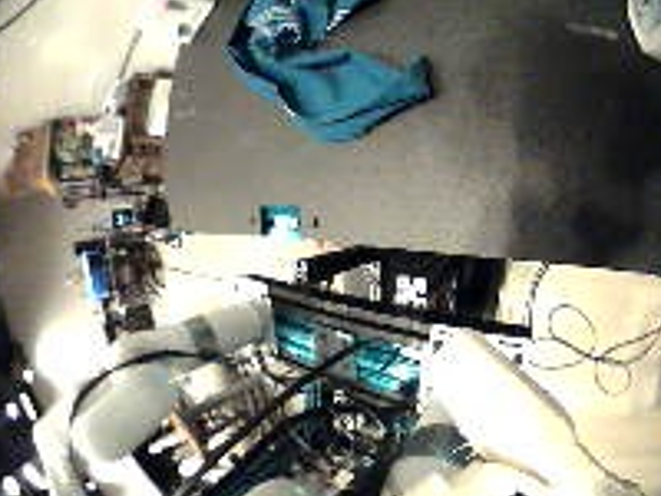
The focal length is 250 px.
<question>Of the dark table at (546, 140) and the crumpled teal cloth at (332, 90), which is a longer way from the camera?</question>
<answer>the crumpled teal cloth</answer>
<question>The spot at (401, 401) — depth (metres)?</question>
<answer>about 0.351 metres</answer>
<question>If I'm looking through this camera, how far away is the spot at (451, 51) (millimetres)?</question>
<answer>about 181 millimetres</answer>
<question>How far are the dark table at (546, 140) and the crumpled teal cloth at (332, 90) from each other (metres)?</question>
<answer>about 0.227 metres</answer>
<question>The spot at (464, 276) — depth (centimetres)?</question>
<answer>about 63.7 centimetres</answer>
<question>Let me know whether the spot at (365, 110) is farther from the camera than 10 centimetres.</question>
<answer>yep</answer>
